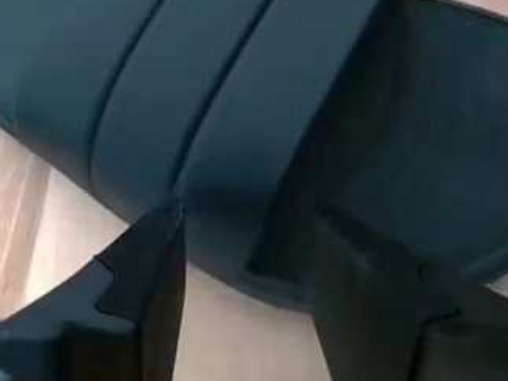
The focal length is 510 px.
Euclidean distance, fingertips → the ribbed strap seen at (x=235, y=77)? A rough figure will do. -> 3 cm.
